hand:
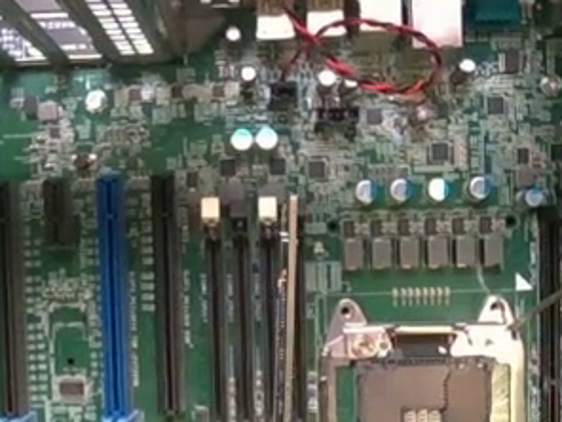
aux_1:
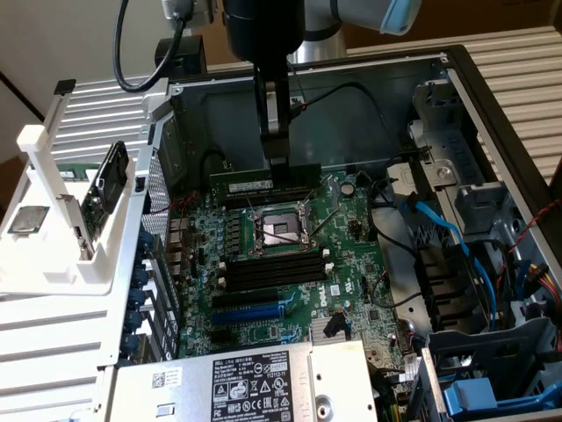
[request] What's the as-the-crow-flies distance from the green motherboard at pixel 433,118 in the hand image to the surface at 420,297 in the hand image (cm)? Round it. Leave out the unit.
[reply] 7
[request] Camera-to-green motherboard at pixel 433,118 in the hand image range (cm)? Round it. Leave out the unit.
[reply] 29
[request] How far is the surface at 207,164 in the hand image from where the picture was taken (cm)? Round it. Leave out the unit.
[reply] 29
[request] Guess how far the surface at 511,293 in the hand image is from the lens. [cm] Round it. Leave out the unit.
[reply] 29
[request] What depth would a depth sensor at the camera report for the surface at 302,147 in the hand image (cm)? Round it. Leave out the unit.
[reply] 29
